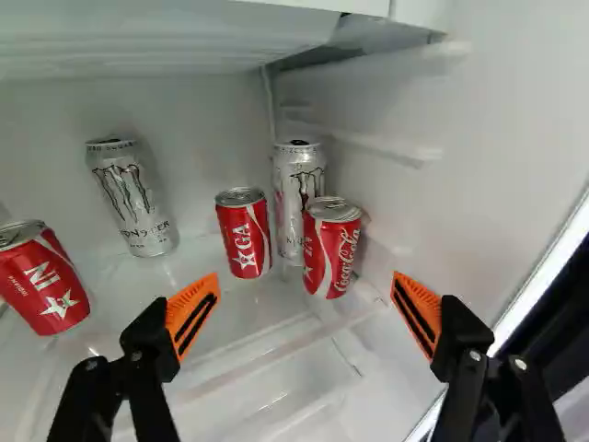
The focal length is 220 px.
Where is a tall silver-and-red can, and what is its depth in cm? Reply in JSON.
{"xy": [329, 218], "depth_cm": 20.1}
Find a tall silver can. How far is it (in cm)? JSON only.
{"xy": [121, 166], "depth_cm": 24.5}
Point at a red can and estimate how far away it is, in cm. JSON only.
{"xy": [242, 209], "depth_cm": 22.9}
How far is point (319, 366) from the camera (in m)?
0.40
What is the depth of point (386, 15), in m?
0.11
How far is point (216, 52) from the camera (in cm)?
15.3
